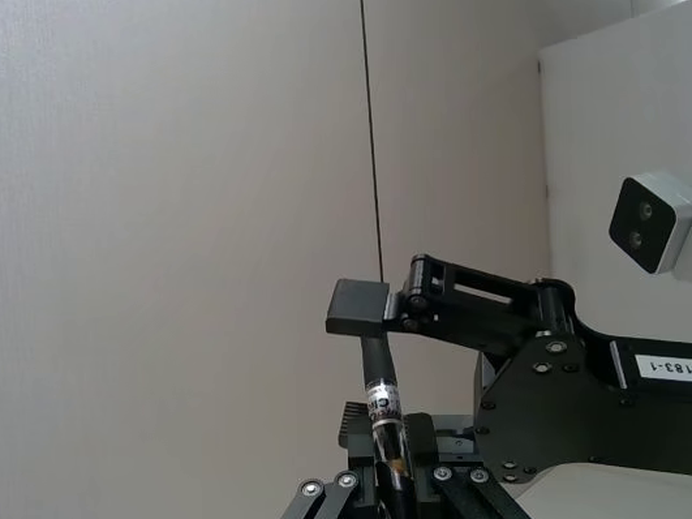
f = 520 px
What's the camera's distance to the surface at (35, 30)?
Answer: Its depth is about 34.6 cm.
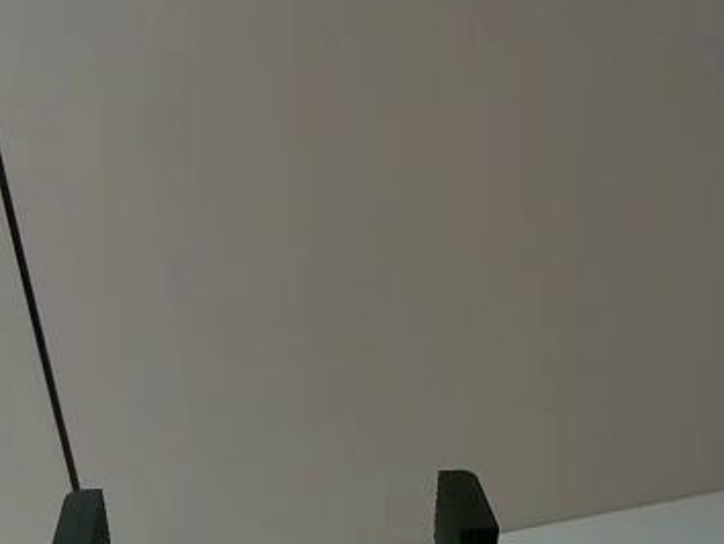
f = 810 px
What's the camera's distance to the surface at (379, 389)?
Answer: Its depth is about 46.3 cm.
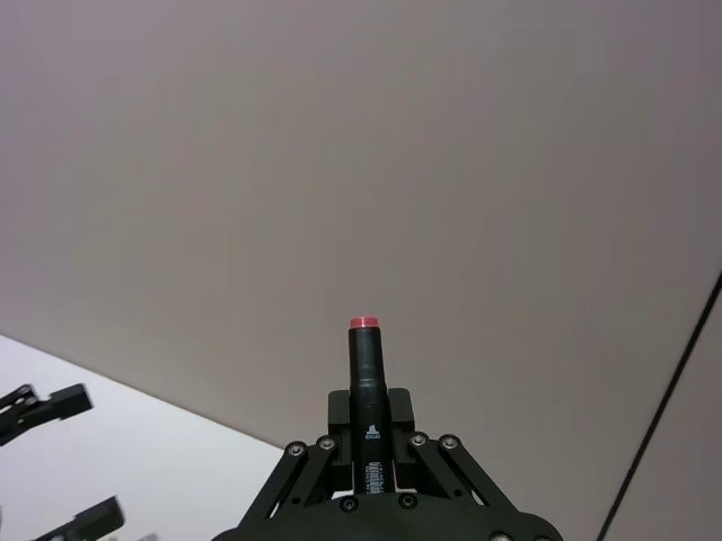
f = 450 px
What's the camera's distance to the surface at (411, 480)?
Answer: Its depth is about 14.3 cm.
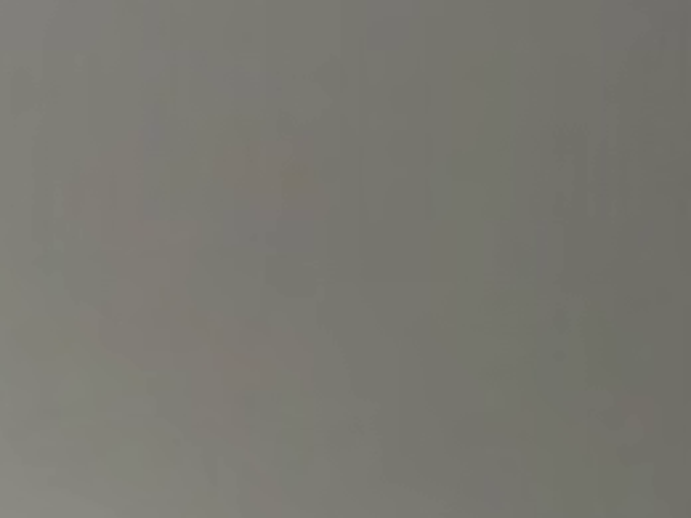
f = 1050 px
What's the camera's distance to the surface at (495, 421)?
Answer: Its depth is about 37.5 cm.
